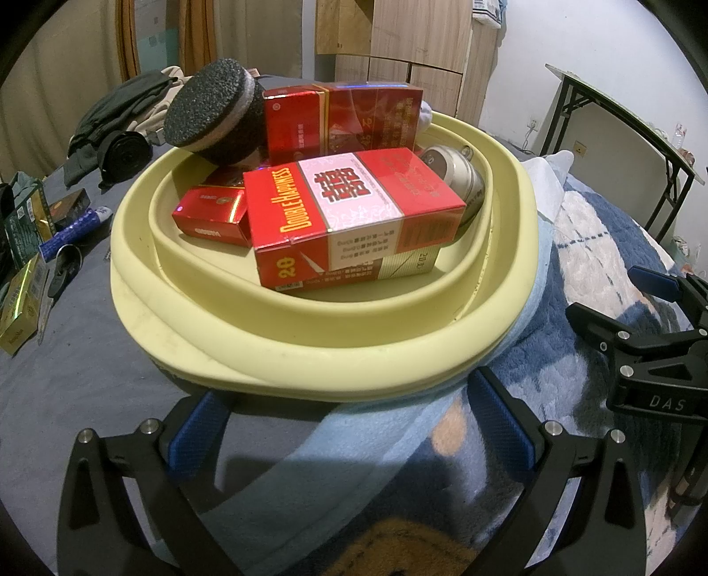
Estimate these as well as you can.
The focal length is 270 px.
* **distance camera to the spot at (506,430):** 0.071m
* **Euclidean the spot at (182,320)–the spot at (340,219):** 0.061m
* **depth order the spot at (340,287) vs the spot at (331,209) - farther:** The spot at (340,287)
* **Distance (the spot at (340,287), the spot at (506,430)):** 0.085m
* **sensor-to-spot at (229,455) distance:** 0.082m
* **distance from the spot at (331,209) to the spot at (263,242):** 0.027m
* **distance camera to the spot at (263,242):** 0.083m
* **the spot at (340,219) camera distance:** 0.090m
